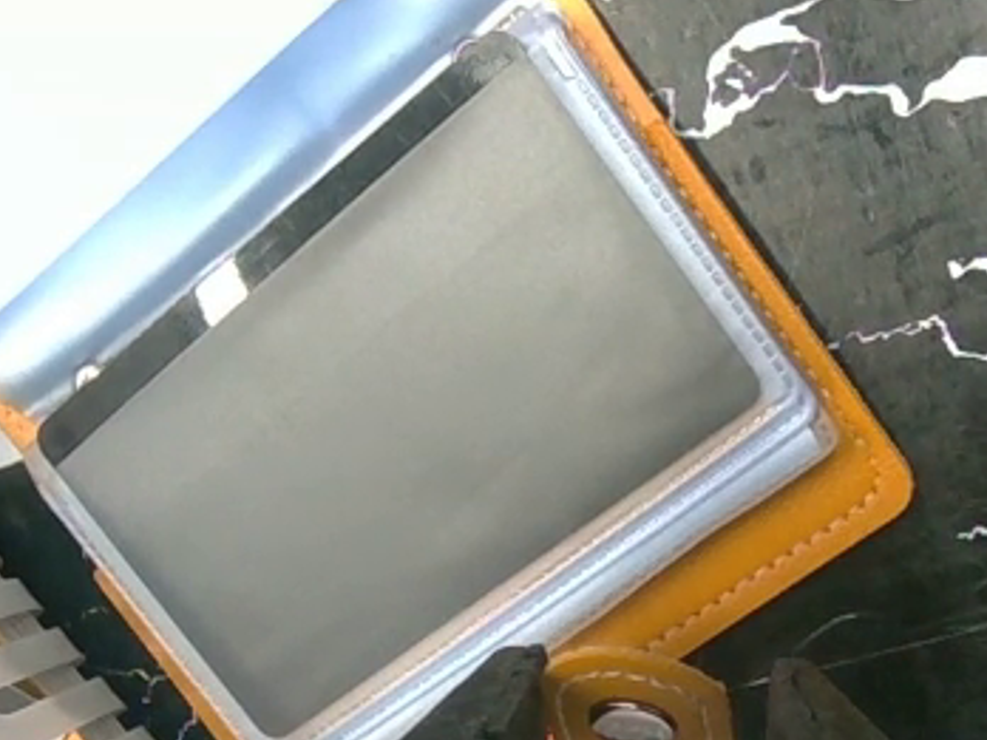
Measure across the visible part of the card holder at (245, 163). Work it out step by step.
Actual span ≈ 9.6 cm
Opposite edges: (36, 474), (621, 59)
Span in pixels = √((621 - 36)² + (474 - 59)²) = 717 px
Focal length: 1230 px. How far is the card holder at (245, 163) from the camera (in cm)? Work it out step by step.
Depth = focal length · actual span / span in pixels = 1230 · 9.6 / 717 = 16.5 cm
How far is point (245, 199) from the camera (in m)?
0.16
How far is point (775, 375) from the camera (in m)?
0.15
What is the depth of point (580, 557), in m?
0.16
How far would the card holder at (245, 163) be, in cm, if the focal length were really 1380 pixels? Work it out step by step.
Depth = focal length · actual span / span in pixels = 1380 · 9.6 / 717 = 18.5 cm
